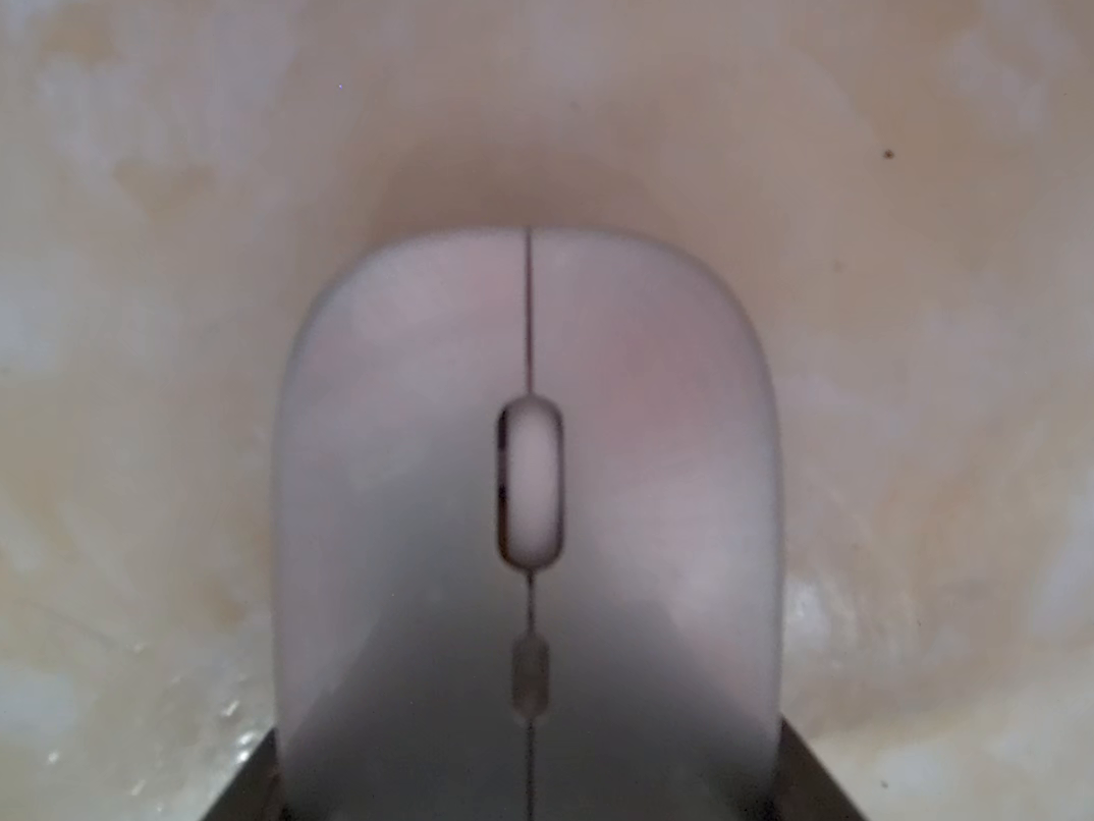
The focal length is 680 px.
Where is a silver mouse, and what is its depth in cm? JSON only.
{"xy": [530, 415], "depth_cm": 7.0}
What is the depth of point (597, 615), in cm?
7.1
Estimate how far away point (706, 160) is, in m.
0.087
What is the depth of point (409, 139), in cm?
8.6
